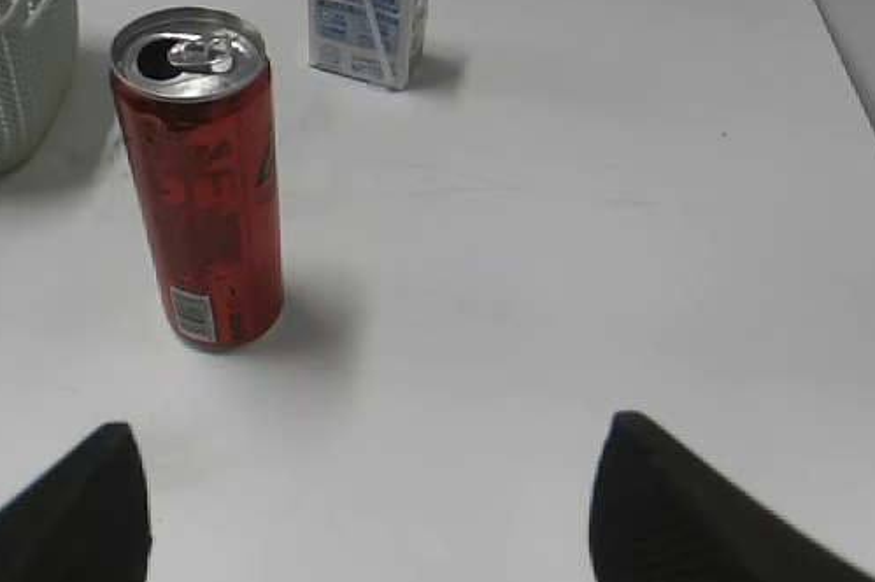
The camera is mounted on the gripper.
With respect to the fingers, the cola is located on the left.
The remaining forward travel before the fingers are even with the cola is 7.8 inches.
